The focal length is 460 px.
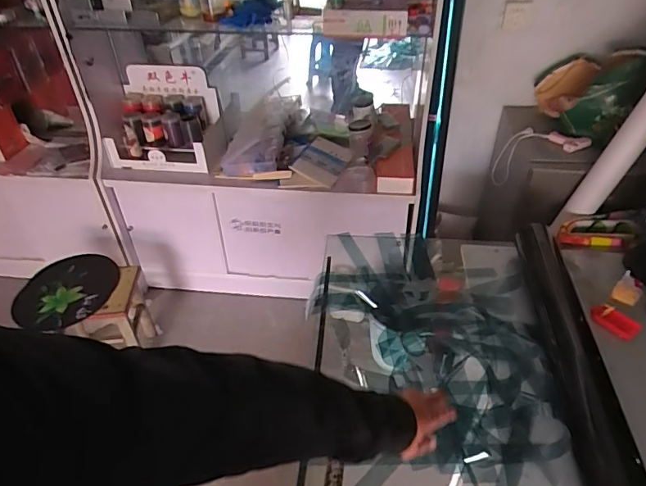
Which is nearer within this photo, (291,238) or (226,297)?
(291,238)

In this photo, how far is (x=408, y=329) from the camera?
1027mm

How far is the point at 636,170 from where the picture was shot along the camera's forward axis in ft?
4.002

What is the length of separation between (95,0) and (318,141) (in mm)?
865

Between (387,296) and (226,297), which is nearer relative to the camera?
(387,296)

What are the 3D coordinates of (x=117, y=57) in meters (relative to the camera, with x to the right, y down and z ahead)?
(-0.759, -0.684, 1.714)

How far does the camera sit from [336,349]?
0.987m

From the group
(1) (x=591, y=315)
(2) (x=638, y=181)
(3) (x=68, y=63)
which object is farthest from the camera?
(3) (x=68, y=63)

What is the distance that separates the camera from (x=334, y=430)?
525 millimetres

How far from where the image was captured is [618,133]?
116.3cm

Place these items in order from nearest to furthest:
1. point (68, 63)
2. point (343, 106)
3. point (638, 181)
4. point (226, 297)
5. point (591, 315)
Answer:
point (591, 315), point (638, 181), point (68, 63), point (343, 106), point (226, 297)

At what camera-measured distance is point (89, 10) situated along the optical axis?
145.5 cm

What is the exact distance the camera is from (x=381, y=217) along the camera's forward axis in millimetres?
1701

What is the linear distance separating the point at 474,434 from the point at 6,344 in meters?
0.777

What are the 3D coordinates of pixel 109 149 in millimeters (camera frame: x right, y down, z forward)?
(-818, -358, 1775)

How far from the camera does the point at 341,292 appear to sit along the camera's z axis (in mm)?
1110

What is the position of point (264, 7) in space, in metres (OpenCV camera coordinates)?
(-0.180, -0.731, 1.434)

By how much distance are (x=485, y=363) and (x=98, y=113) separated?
1564 millimetres

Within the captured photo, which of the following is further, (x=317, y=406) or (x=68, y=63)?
(x=68, y=63)

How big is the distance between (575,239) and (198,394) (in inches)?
45.74

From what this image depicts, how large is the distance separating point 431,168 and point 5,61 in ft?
5.574

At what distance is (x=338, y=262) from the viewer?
1356mm

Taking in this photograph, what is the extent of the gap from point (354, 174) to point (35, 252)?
138.4 cm
